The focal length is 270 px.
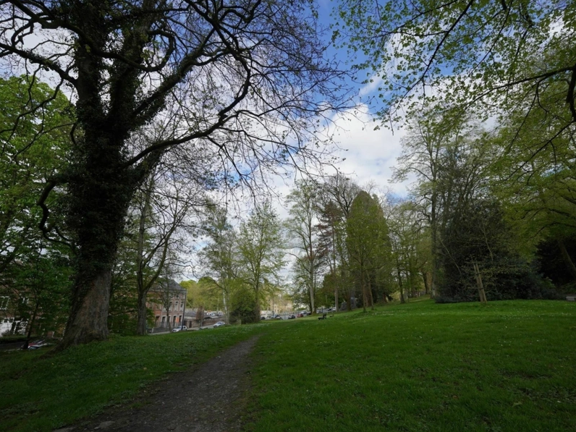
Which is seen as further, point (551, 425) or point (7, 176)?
point (7, 176)

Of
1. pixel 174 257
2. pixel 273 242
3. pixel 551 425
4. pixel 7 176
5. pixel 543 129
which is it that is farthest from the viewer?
pixel 273 242

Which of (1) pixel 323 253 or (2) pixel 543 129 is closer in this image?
(2) pixel 543 129

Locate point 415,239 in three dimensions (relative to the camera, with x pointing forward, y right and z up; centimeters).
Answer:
(2451, 1181, -221)

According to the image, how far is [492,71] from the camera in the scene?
6.22 meters

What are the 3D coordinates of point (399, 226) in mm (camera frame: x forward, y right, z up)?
(26594, 11143, -1024)

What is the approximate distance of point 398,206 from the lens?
1156 inches

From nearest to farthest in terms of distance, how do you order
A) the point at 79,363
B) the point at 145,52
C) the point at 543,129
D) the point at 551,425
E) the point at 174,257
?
the point at 551,425
the point at 145,52
the point at 79,363
the point at 543,129
the point at 174,257

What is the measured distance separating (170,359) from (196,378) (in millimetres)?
1845

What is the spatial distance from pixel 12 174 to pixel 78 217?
7.73 meters

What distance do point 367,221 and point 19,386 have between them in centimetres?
1794

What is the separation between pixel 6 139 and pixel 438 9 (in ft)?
53.0

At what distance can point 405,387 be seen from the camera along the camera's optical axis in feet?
14.6

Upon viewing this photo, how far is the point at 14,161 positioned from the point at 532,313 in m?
22.2

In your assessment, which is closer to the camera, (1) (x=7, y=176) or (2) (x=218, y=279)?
(1) (x=7, y=176)

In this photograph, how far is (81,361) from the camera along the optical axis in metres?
7.01

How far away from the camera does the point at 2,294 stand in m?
12.0

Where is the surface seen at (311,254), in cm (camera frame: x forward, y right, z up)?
(3059, 275, -440)

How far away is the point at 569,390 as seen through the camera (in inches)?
154

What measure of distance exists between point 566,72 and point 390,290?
29531 mm

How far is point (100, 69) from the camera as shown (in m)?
9.11

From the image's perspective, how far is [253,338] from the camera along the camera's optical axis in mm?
12381

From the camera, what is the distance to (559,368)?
4604 mm
